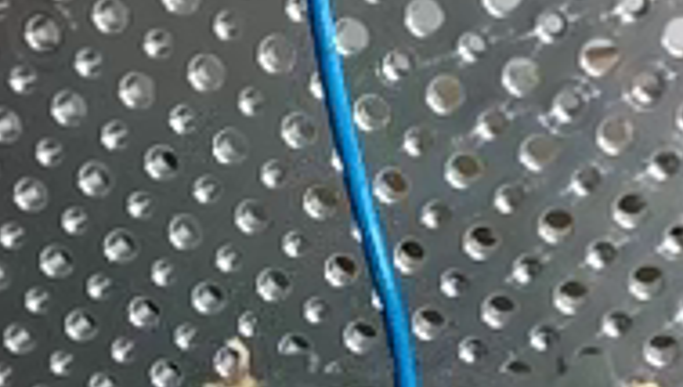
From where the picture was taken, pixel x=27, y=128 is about 30.7 centimeters away.
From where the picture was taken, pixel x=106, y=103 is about 30.0 centimeters away.
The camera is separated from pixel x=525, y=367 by 29.5 centimeters.
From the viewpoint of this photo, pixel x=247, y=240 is 30.2 centimeters away.
